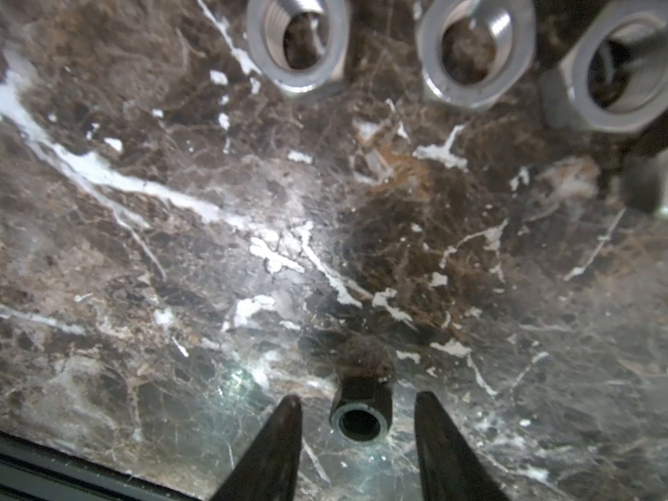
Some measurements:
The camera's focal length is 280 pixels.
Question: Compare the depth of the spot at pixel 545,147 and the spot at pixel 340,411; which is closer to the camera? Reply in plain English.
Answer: The closer one is the spot at pixel 545,147.

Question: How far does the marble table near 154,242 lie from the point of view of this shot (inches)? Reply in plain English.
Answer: Roughly 4in.

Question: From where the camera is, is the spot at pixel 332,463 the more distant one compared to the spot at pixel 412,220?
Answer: yes

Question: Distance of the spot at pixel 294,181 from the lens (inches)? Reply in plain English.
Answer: Depth: 3in.

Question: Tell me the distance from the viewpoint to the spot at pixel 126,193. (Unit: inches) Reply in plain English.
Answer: About 4in.

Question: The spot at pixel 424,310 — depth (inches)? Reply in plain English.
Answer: Roughly 4in from the viewpoint.

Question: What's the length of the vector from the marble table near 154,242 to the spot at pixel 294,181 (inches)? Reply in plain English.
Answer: Just about 2in.

